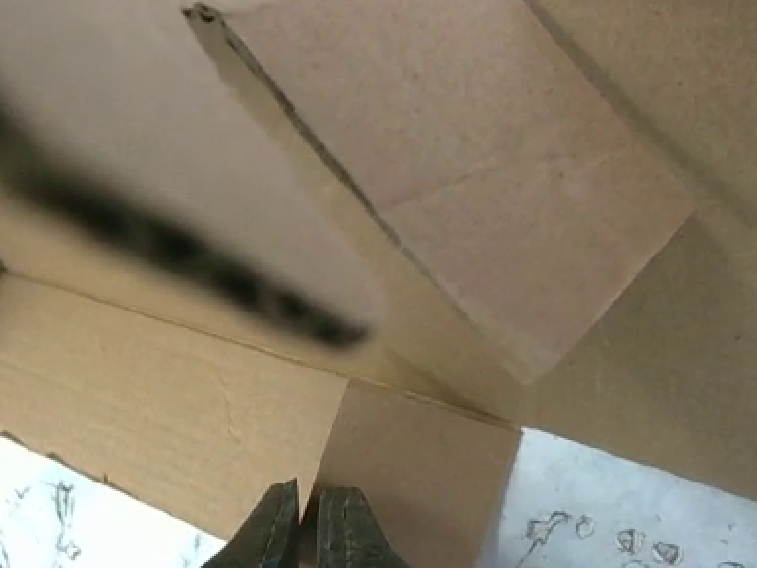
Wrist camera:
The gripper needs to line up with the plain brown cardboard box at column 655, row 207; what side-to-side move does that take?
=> 5.0 cm to the right.
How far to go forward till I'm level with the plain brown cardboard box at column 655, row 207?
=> About 0.8 cm.
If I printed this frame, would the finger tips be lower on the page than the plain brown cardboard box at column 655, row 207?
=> Yes.
